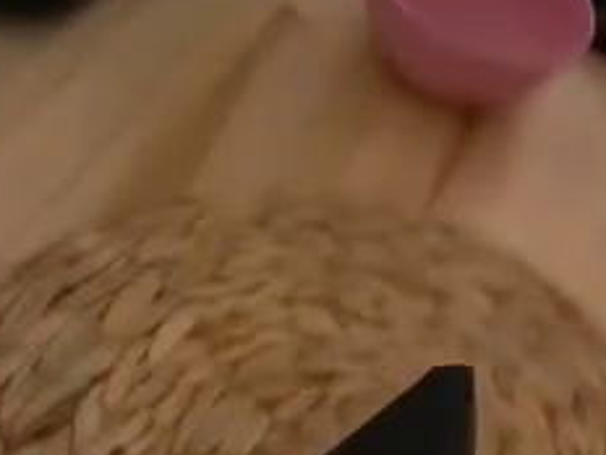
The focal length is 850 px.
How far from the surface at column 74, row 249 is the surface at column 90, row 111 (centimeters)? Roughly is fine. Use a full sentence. From the surface at column 90, row 111 to the surface at column 74, row 249 it is 9 cm.
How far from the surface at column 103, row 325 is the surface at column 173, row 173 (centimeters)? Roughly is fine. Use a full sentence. From the surface at column 173, row 173 to the surface at column 103, row 325 it is 10 cm.
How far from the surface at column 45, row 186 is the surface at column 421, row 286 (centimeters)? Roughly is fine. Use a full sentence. From the surface at column 421, row 286 to the surface at column 45, row 186 it is 19 cm.
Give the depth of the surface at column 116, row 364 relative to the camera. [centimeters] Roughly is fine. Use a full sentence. The z-distance from the camera to the surface at column 116, row 364 is 39 cm.
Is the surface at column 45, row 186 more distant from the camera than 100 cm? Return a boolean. false
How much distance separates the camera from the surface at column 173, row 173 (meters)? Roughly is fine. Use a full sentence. The surface at column 173, row 173 is at a depth of 0.47 m.
